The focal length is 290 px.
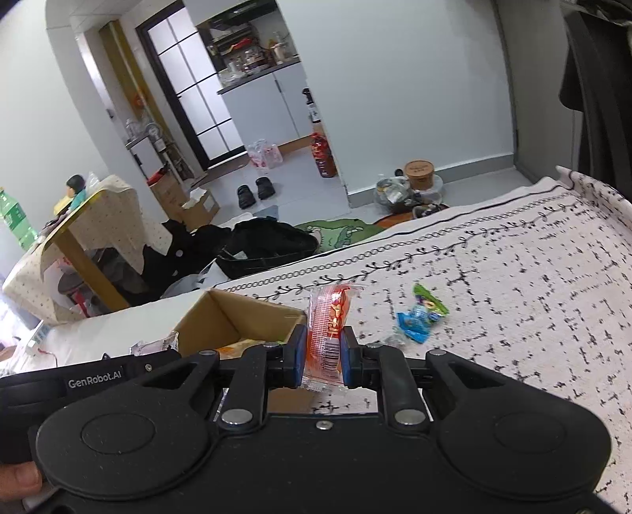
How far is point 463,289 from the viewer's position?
336 millimetres

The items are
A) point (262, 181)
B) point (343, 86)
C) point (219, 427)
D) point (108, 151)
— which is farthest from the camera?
point (262, 181)

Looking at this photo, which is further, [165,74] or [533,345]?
[165,74]

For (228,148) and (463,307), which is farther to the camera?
(228,148)

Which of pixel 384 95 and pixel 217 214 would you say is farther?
pixel 217 214

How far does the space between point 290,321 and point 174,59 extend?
3248 mm

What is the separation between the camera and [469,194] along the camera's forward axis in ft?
4.043

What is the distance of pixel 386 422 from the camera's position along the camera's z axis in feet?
0.183

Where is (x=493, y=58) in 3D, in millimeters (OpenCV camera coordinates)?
(774, -924, 942)

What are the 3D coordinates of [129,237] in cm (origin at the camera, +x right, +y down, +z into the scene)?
(-81.7, -10.1, 104.3)

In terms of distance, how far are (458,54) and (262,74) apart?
1.642 meters

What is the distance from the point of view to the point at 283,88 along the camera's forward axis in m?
2.108

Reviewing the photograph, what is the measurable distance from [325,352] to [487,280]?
0.924ft

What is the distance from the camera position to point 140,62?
213.6cm

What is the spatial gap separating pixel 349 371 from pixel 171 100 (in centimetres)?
338.4

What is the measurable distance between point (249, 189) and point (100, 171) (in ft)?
3.674

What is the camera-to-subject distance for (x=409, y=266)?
0.398 metres

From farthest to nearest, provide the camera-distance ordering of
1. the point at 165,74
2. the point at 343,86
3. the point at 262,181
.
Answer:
1. the point at 165,74
2. the point at 262,181
3. the point at 343,86

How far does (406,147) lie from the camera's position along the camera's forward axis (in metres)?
1.285

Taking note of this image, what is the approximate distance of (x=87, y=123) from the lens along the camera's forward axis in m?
1.075

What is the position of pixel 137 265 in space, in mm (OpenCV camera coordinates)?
(-836, 18, 1130)

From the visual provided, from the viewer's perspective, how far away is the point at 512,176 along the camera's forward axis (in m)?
1.224

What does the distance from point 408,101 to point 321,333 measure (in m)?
1.304
